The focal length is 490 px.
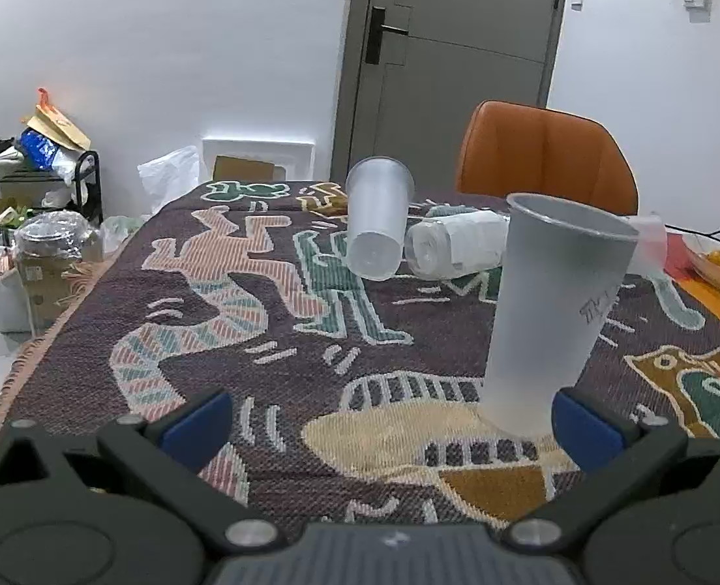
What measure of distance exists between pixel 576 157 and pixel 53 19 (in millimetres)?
1932

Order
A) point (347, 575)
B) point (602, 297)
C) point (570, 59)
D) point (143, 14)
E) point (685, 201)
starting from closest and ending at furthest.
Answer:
point (347, 575) → point (602, 297) → point (685, 201) → point (143, 14) → point (570, 59)

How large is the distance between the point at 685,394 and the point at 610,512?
1.172ft

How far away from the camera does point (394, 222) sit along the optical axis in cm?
46.0

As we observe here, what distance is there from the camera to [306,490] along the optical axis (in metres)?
0.242

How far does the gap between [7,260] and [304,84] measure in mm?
1233

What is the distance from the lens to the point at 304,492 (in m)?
0.240

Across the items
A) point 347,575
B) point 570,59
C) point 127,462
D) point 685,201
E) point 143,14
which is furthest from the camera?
point 570,59

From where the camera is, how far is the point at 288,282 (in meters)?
0.438

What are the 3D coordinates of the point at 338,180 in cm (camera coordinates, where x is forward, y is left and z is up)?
(189.0, 9.0, 44.4)

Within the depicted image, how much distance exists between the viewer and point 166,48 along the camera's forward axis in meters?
1.560

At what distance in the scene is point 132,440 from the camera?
3.30 inches

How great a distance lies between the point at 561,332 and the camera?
247 mm

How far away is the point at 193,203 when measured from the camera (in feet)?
1.956

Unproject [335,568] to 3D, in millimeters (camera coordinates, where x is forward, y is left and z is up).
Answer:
(54, 4, -35)

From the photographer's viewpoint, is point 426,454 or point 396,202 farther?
point 396,202

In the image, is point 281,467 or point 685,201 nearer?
point 281,467

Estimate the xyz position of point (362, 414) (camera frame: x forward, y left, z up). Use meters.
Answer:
(0.301, -0.001, -0.077)

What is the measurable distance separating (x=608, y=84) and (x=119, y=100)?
181.3 centimetres

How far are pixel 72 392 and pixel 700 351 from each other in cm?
54.4

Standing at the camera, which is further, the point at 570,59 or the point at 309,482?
the point at 570,59

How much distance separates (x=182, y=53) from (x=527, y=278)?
1.772m

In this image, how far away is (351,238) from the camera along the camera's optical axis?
44.5 cm
